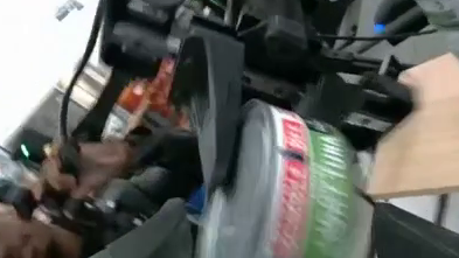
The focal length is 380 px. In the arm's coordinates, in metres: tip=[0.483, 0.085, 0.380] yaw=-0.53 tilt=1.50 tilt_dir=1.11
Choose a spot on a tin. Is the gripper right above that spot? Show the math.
Tin: at (279, 215)
Going straight down, the gripper lands: below the image
Gap right in the image ~ -0.010 m
Gap up in the image ~ 0.022 m
Image right, in the arm's axes = (cos(yaw), sin(yaw)) = (cos(-0.53), sin(-0.53)) = (0.863, -0.506)
Image up, in the arm's axes = (-sin(yaw), cos(yaw)) = (0.506, 0.863)
Move = gap right * image right + gap up * image up = -0.010 * (0.863, -0.506) + 0.022 * (0.506, 0.863) = (0.003, 0.024) m
New position = tip + move = (0.483, 0.085) + (0.003, 0.024) = (0.486, 0.109) m
Distance to move = sqrt(0.003**2 + 0.024**2) = 0.024 m
Lined up (within 0.02 m)? 0.024 >= 0.02, so no
